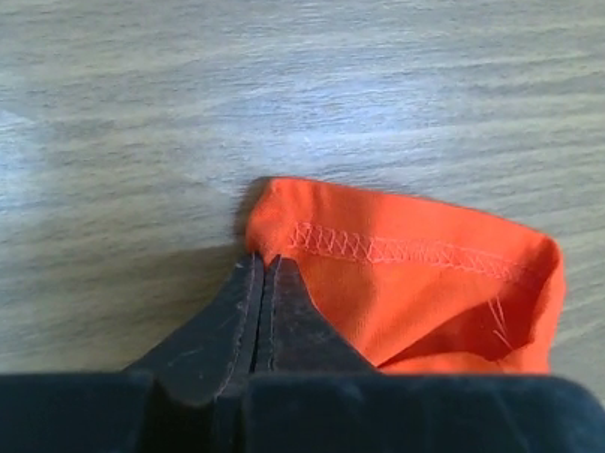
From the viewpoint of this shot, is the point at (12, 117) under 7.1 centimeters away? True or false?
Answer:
false
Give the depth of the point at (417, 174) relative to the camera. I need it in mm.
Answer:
163 millimeters, roughly.
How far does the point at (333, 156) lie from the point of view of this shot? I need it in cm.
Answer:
Maybe 15.4 centimeters.
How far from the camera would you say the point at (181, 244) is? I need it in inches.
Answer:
Roughly 5.7 inches from the viewpoint.
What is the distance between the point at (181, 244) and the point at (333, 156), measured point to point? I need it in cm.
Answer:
Around 4.5 centimeters, point to point.
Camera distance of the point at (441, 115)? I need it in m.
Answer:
Maybe 0.162 meters.
